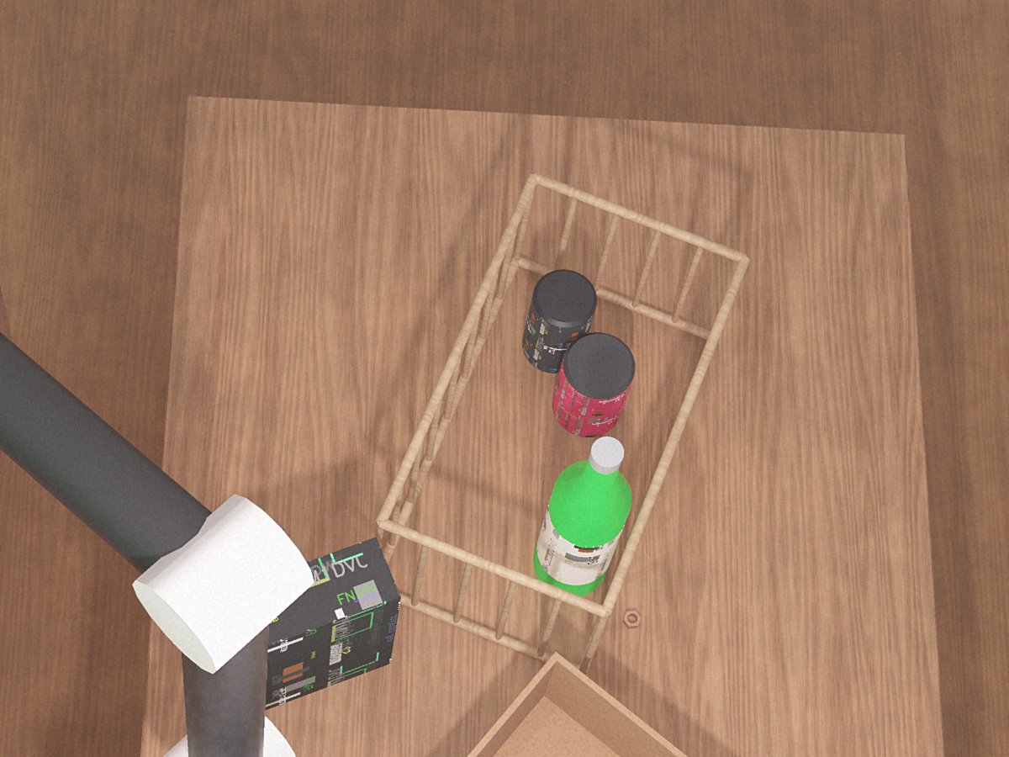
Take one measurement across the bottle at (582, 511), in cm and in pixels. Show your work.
Physical size ≈ 7.4 cm
Endpoints: (549, 499), (623, 527)
Size in pixels = √((623 - 549)² + (527 - 499)²) = 79 px
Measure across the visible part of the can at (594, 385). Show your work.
Physical size ≈ 7.1 cm
Endpoints: (559, 373), (626, 396)
Size in pixels = √((626 - 559)² + (396 - 373)²) = 71 px
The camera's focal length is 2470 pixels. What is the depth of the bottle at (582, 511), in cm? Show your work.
Depth = focal length · physical size / size in pixels = 2470 · 7.4 / 79 = 231.4 cm
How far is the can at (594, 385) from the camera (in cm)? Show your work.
Depth = focal length · physical size / size in pixels = 2470 · 7.1 / 71 = 247.0 cm
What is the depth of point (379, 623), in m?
2.327
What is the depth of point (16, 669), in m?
3.138
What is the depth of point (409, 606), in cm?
248.4
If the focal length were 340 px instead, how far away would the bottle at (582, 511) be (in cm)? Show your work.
Depth = focal length · physical size / size in pixels = 340 · 7.4 / 79 = 31.8 cm
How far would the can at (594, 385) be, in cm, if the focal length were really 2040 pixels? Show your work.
Depth = focal length · physical size / size in pixels = 2040 · 7.1 / 71 = 204.0 cm
